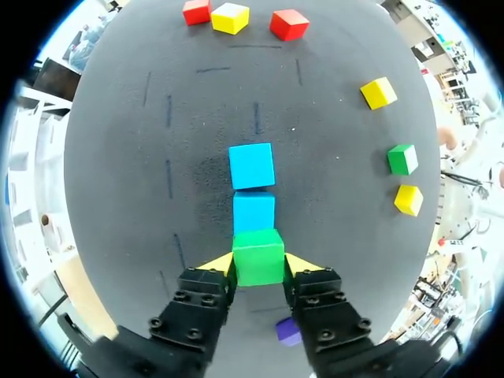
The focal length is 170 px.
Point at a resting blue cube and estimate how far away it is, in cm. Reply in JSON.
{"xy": [250, 161], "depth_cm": 11.3}
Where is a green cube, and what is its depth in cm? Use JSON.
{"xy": [257, 250], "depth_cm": 9.1}
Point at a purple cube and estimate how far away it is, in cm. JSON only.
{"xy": [287, 331], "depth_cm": 15.2}
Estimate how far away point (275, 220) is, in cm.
15.1
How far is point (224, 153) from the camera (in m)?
0.139
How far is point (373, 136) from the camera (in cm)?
15.3
